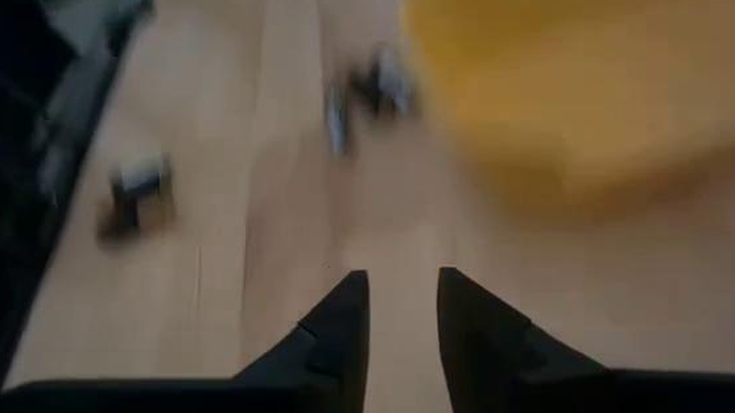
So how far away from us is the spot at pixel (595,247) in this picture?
15.1 cm
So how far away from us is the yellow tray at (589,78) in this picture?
18.3 cm
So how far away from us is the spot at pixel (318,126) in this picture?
24.0 cm
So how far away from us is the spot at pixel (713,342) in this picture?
12.5 cm
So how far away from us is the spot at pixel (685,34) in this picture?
17.7 cm
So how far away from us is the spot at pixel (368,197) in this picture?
20.0 cm
